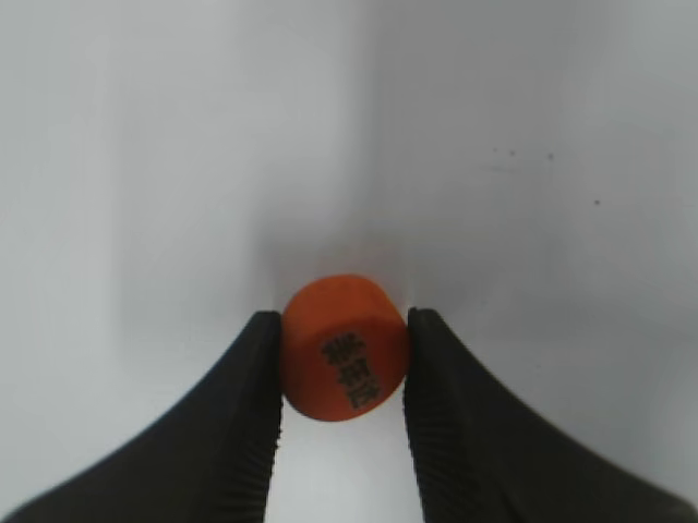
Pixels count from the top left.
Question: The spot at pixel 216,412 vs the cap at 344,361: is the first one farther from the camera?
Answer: no

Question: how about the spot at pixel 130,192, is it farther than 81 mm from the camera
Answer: yes

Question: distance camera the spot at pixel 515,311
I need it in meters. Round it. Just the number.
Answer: 0.13

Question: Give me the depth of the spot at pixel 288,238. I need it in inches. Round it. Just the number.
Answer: 5

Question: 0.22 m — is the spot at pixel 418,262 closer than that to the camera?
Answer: yes

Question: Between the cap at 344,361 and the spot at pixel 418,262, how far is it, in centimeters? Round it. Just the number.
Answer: 3

